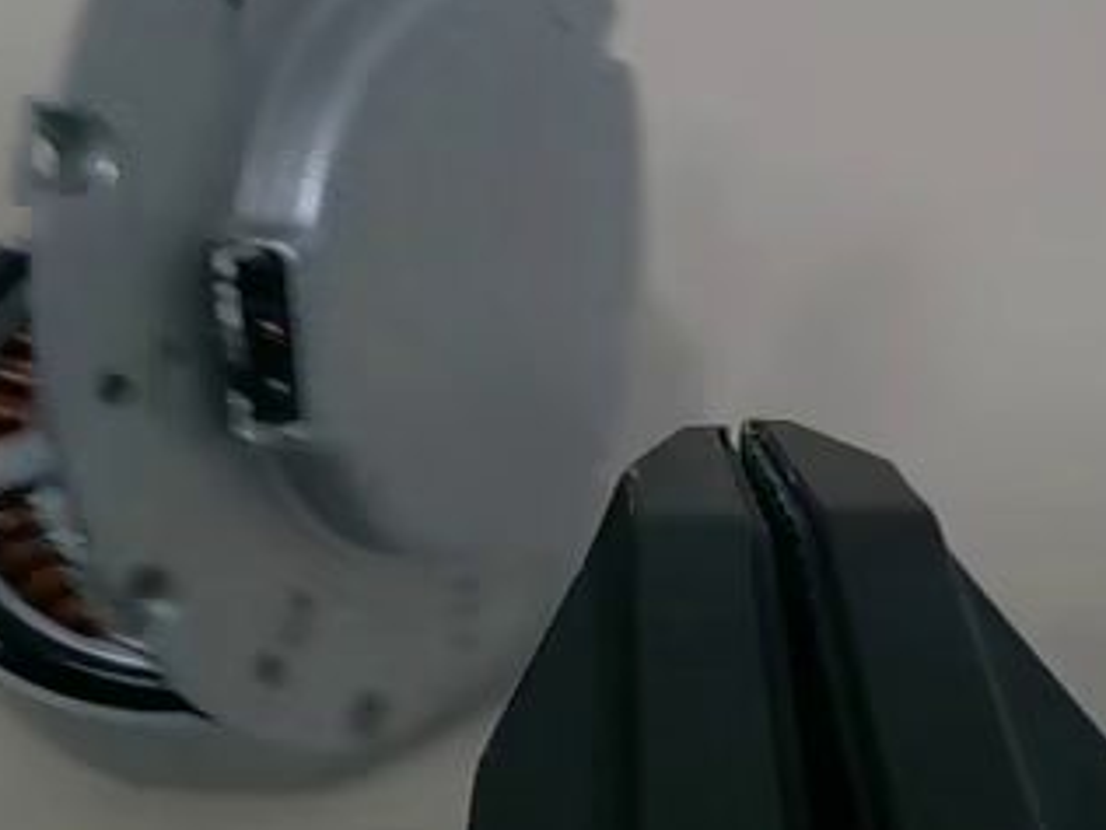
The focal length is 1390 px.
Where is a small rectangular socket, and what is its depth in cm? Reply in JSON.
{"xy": [260, 337], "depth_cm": 11.9}
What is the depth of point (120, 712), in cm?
17.1
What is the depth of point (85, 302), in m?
0.110
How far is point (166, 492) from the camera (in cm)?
11.7
